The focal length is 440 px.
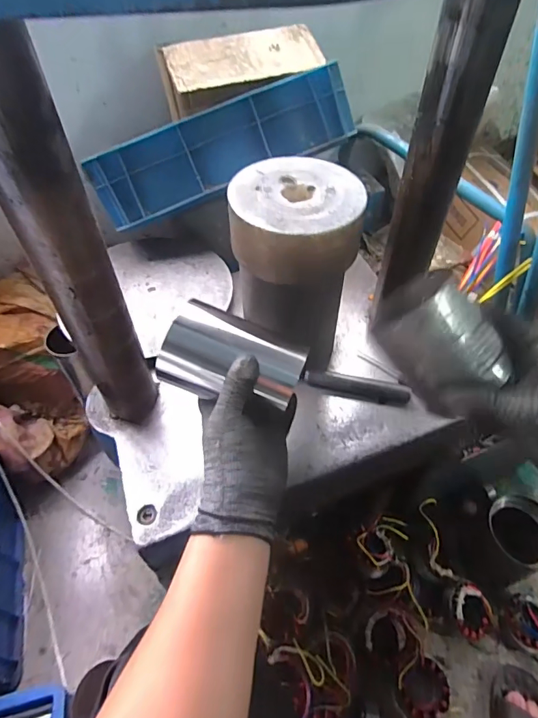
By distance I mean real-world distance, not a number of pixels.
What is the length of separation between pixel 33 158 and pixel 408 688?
906 mm

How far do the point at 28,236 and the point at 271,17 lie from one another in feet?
2.61

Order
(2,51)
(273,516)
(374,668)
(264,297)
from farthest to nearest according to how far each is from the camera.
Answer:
(374,668) > (264,297) > (273,516) > (2,51)

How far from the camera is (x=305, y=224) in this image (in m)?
0.42

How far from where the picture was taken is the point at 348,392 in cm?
60.8

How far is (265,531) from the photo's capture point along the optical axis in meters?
0.38

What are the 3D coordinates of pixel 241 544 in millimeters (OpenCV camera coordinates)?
(-21, 148, 372)

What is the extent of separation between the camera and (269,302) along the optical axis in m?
0.53

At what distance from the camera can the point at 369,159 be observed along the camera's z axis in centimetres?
102.5

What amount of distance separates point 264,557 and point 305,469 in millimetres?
169

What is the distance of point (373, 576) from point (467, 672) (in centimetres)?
22.7

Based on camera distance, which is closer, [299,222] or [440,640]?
[299,222]

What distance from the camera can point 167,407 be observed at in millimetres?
607

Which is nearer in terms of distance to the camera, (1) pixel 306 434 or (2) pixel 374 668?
(1) pixel 306 434

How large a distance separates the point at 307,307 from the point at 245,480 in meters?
0.23

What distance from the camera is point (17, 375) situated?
0.93m

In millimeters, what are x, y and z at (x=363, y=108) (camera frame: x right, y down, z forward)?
(240, -632, 1056)

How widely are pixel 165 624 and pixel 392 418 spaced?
359 mm

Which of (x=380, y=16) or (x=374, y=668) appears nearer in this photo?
(x=374, y=668)

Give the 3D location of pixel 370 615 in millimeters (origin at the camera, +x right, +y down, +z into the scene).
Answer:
(177, 436, 793)

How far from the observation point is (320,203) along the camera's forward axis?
44.7 cm

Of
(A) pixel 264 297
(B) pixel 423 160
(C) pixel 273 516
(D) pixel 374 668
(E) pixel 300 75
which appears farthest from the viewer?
(D) pixel 374 668

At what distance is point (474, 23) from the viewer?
35.3cm
